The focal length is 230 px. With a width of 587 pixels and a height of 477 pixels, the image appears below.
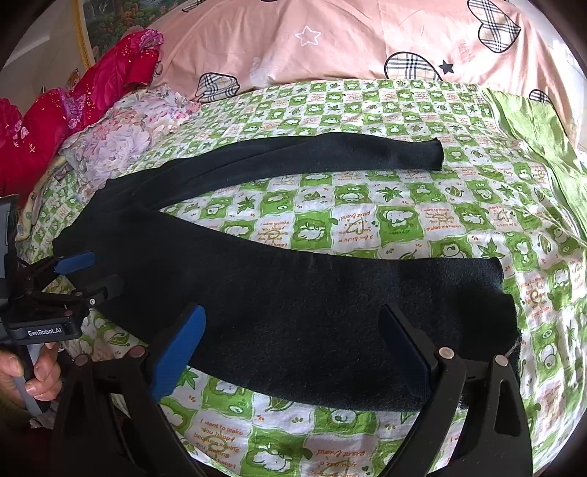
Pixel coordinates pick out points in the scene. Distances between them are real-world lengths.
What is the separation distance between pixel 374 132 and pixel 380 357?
345 mm

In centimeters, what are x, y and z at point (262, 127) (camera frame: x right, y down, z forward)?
(-5.8, -23.0, 41.1)

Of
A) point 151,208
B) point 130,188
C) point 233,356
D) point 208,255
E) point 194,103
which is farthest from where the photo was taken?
point 194,103

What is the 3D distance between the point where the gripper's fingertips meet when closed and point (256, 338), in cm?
4.2

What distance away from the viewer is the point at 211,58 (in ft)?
1.519

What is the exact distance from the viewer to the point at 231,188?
29.0cm

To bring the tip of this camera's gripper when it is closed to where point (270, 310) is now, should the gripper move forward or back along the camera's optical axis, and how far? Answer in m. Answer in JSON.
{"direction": "forward", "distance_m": 0.028}

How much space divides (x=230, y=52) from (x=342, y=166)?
0.525m

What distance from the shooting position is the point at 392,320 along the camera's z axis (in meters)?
0.092

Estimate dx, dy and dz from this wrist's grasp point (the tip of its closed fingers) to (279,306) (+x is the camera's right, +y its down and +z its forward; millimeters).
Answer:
(-10, 10, 29)

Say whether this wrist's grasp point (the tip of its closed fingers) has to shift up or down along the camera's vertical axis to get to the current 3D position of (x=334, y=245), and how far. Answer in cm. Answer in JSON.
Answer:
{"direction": "up", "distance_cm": 3.3}

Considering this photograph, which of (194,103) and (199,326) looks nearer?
(199,326)

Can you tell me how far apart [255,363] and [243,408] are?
0.037m

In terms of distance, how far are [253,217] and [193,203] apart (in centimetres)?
10.8

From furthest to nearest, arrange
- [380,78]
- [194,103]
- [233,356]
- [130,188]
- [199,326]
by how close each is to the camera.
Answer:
[194,103], [380,78], [130,188], [233,356], [199,326]

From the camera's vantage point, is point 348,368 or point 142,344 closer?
point 348,368

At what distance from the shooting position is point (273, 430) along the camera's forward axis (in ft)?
0.352

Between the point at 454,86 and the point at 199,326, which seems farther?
the point at 454,86

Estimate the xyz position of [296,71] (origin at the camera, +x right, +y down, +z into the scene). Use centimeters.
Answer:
(1.3, -42.6, 44.8)

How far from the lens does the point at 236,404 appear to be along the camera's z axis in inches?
4.81

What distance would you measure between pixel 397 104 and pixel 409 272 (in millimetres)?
412

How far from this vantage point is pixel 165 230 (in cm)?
23.5

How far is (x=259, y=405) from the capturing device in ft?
0.394

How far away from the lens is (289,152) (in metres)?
0.277

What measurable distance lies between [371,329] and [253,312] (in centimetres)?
8.4

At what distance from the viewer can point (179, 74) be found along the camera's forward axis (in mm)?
519

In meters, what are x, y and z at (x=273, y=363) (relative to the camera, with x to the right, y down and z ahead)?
(-0.011, 0.078, 0.130)
